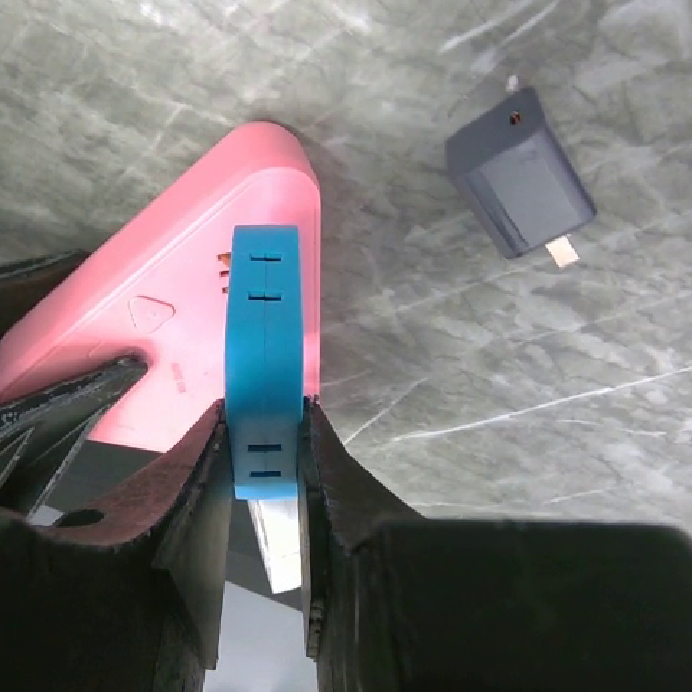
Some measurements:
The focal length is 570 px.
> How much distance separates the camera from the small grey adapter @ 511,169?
Its depth is about 14.8 centimeters.
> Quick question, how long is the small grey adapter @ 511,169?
around 5.1 centimeters
